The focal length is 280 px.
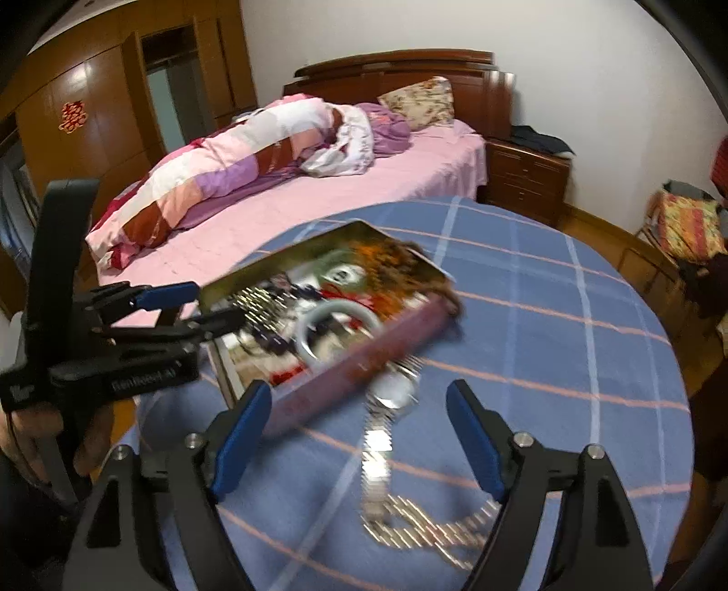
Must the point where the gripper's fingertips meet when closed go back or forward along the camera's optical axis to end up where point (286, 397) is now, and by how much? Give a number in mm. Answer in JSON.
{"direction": "forward", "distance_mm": 39}

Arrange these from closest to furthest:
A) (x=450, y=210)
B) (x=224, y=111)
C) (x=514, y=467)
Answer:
1. (x=514, y=467)
2. (x=450, y=210)
3. (x=224, y=111)

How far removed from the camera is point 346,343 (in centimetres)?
24.1

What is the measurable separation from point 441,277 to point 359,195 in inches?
26.30

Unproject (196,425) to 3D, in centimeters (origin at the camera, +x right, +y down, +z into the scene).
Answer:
(-13.1, 9.4, 19.0)

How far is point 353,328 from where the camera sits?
253 millimetres

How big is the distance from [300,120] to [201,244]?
591mm

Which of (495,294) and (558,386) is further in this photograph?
(495,294)

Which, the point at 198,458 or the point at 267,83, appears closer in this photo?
the point at 198,458

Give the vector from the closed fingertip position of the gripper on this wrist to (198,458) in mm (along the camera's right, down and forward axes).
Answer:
(-47, 6, -66)

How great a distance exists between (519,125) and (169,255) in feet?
6.853

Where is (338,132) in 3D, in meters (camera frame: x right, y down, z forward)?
(-0.071, -0.746, 0.993)

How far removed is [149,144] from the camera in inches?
66.17

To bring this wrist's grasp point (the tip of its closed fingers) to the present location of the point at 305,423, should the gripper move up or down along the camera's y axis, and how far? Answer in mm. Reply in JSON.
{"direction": "down", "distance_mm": 49}

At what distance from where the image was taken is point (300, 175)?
100.5 cm

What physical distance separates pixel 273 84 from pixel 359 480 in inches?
132.65

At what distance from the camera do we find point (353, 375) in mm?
200

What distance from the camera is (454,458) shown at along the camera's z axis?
165 mm

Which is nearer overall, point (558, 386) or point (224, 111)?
point (558, 386)

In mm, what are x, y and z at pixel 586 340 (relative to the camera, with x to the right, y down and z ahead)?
(230, 29, 206)

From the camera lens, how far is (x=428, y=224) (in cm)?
35.4

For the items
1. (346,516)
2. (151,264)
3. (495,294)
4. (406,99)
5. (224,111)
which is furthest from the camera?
(224,111)

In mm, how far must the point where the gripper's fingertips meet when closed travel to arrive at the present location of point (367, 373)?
82

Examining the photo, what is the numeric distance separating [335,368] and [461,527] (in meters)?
0.139

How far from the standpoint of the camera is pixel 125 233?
2.236 ft

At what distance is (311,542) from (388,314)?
196 mm

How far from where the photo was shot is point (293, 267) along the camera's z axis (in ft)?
0.982
